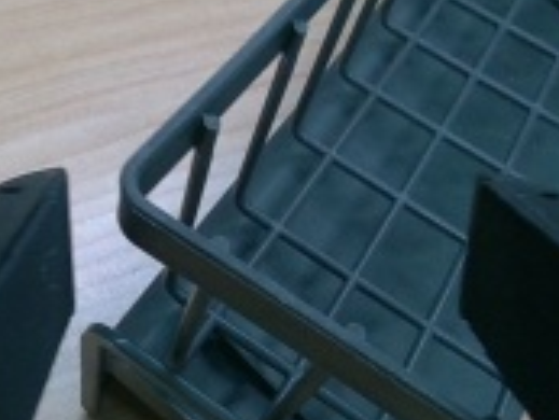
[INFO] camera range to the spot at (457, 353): 20.6 centimeters
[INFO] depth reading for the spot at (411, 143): 24.4 centimeters
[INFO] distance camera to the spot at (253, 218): 20.9 centimeters
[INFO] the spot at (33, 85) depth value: 22.2 centimeters
